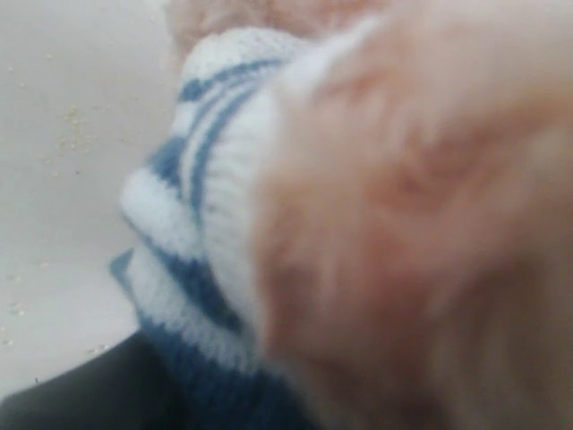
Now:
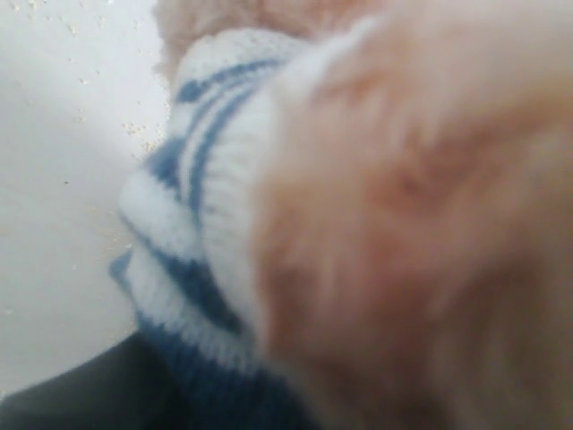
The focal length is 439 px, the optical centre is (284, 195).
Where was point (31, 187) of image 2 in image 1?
[152, 102]
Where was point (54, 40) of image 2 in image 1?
out of view
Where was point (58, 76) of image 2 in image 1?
out of view
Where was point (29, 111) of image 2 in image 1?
[151, 29]
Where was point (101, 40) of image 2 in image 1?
out of view
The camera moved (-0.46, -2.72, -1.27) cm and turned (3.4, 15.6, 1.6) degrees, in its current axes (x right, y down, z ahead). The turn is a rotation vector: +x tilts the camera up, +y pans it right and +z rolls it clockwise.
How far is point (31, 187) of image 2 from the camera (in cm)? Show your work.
Same point in image 1: (152, 102)
Lens distortion: small
With the camera's turn undone = (152, 102) rotated by (-3.4, -15.6, -1.6) degrees = (6, 125)
Disparity in y = 125 − 187 = -62 px
Pixels from centre = 125 − 195 = -70 px
Depth = (focal length × move down − pixels from centre × move ahead) / disparity = (439 × (-2.72) − (-70) × (-1.27)) / (-62) = (-1194.08 − 88.9) / (-62) = -1282.98 / (-62) = 20.7 cm
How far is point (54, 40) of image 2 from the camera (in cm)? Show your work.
Same point in image 1: out of view, so can't triangulate
Depth by eye ≈ 22.7 cm
